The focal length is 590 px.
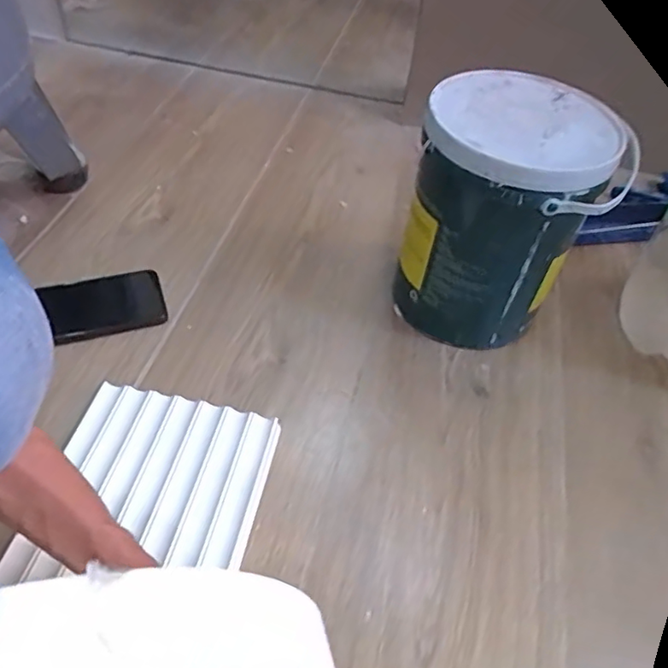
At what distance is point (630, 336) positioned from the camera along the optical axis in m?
0.708

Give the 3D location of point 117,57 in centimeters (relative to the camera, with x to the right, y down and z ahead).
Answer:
(-39.3, -50.1, 107.4)

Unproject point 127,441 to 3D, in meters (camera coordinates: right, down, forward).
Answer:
(-0.194, 0.101, 0.558)

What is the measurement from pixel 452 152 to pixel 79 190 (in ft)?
1.568

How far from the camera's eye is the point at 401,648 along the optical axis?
0.435 meters

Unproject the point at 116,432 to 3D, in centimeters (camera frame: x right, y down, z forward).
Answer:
(-20.5, 9.3, 55.9)

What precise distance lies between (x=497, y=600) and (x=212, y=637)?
12.79 inches

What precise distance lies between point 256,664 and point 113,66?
106.0cm

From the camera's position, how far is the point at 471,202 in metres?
0.552

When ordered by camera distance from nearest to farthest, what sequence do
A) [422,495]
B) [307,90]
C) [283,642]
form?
[283,642]
[422,495]
[307,90]

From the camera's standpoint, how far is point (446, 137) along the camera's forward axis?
0.513 m

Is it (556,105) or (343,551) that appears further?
(556,105)

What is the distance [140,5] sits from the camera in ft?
4.064

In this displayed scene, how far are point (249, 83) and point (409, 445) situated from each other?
2.933ft

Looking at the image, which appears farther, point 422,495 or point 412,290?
point 412,290

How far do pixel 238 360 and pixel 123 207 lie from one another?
11.76 inches

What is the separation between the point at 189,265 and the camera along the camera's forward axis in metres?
0.690

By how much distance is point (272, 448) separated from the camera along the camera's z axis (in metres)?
0.536

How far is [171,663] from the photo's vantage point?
0.706ft

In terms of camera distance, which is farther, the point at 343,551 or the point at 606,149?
the point at 606,149

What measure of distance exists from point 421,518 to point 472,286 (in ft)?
0.769

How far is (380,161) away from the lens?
2.971ft

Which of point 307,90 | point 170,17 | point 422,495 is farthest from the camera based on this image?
point 170,17
